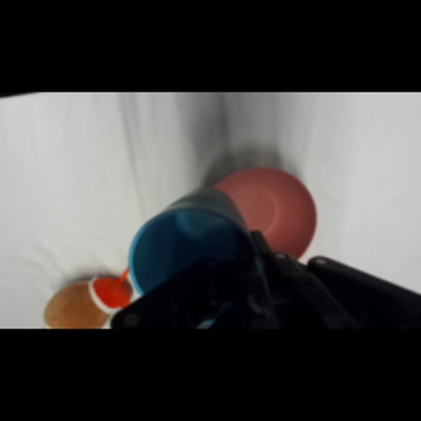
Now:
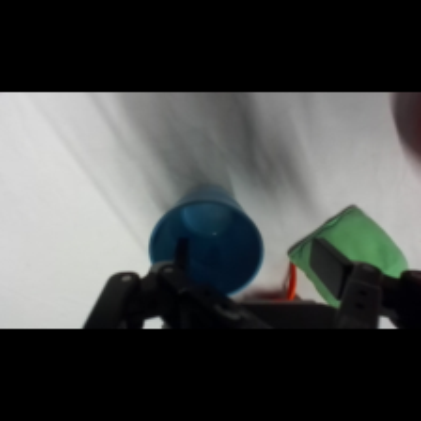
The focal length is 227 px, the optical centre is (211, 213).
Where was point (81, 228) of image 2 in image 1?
[13, 190]
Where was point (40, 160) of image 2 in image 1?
[3, 143]
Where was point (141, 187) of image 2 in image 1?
[61, 182]
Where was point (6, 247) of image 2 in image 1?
out of view
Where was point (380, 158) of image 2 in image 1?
hidden
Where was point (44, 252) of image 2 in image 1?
out of view
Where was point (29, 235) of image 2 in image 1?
out of view
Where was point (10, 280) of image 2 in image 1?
out of view
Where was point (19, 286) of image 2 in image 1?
out of view
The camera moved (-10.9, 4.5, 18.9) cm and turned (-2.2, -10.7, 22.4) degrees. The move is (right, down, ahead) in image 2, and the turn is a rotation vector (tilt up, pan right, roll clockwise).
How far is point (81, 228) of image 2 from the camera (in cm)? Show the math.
Same point in image 1: (13, 190)
Lens distortion: small
With the camera's turn undone = (13, 190) rotated by (2.2, 10.7, -22.4) degrees = (81, 245)
Disparity in y = 245 − 228 = 17 px
Pixels from centre = 245 − 213 = 32 px
Depth = (focal length × move down − pixels from centre × move ahead) / disparity = (227 × 4.5 − 32 × 18.9) / 17 = (1021.5 − 604.8) / 17 = 416.7 / 17 = 24.5 cm
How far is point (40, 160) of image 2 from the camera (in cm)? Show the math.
Same point in image 1: (3, 143)
Lens distortion: small
With the camera's turn undone = (3, 143) rotated by (2.2, 10.7, -22.4) degrees = (58, 210)
Disparity in y = 210 − 160 = 50 px
Pixels from centre = 210 − 213 = -3 px
Depth = (focal length × move down − pixels from centre × move ahead) / disparity = (227 × 4.5 − (-3) × 18.9) / 50 = (1021.5 − (-56.7)) / 50 = 1078.2 / 50 = 21.6 cm
